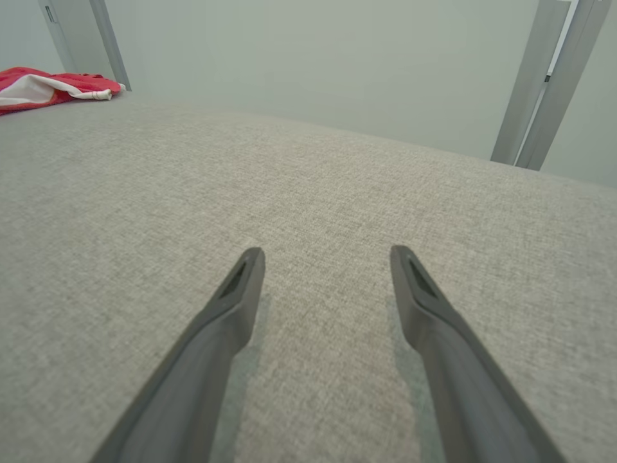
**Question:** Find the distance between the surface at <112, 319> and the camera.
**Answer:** Its depth is about 11 centimeters.

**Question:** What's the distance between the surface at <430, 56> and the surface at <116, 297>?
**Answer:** 52 centimeters

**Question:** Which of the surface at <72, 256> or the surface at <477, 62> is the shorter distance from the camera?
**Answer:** the surface at <72, 256>

